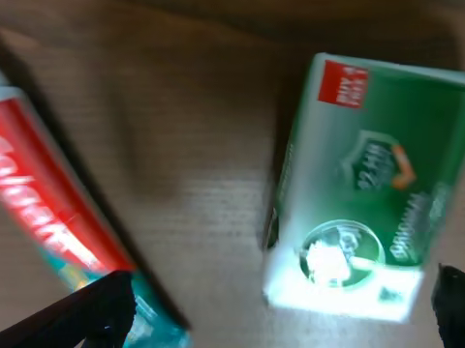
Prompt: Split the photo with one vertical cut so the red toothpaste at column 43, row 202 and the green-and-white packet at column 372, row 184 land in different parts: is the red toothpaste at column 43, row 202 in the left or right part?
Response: left

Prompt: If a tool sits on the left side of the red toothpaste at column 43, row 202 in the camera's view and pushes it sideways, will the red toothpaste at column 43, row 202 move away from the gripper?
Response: no

